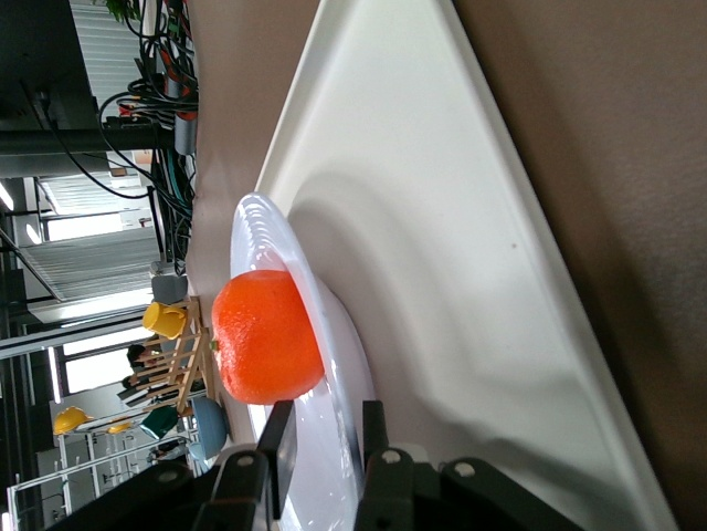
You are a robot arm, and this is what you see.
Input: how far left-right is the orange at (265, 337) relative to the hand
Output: 3.1 cm to the left
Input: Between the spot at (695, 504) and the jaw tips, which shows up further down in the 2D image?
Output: The spot at (695, 504)
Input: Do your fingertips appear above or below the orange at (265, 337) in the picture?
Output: Below
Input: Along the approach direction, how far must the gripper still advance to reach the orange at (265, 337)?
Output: Approximately 3.7 cm
